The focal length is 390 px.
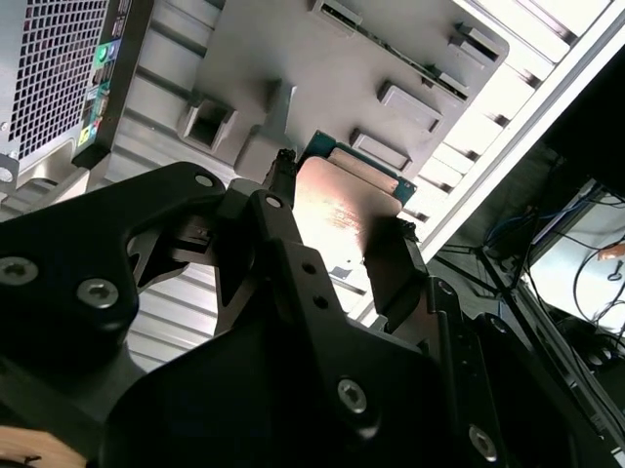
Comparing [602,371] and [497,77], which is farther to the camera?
[602,371]

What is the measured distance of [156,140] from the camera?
361mm

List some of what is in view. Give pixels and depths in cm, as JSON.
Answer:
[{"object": "grey fixture plate", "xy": [283, 58], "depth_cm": 31.7}]

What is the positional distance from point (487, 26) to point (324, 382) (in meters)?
0.339

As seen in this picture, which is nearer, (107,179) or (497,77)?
(497,77)

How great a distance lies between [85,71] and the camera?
0.865ft

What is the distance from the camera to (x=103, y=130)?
33.3 centimetres

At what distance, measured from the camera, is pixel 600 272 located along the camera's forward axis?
137.1 centimetres

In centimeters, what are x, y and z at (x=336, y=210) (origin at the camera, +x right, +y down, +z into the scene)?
(1.0, -0.8, 14.7)

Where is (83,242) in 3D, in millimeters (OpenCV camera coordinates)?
(-42, 2, 71)

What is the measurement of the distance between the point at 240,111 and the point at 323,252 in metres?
0.226

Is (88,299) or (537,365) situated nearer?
(88,299)

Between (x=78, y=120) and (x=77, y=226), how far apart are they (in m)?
0.265

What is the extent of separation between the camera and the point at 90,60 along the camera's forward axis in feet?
0.864

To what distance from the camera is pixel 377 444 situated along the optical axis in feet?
0.198

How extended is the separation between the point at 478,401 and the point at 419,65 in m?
0.288

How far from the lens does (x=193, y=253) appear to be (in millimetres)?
106

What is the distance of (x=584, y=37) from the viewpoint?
0.317m
